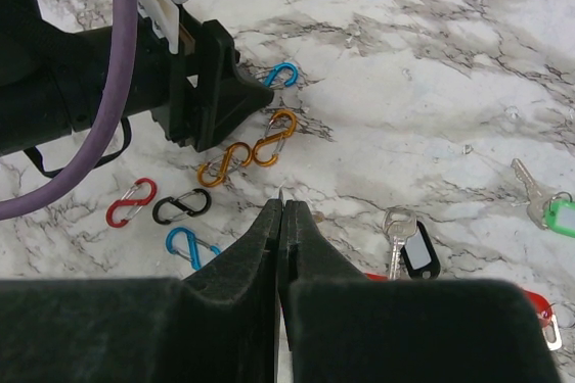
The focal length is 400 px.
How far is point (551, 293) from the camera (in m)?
0.26
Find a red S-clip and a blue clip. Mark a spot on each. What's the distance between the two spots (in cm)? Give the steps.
Red S-clip: pixel (123, 202), depth ~ 34.3 cm
Blue clip: pixel (193, 240), depth ~ 31.9 cm
Offset across the image ~ 7.2 cm
Depth offset = 34.3 - 31.9 = 2.4 cm
Total distance = sqrt(offset across the image**2 + depth offset**2) = sqrt(7.2**2 + 2.4**2) = 7.6 cm
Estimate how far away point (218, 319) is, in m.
0.04
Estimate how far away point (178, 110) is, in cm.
26.2
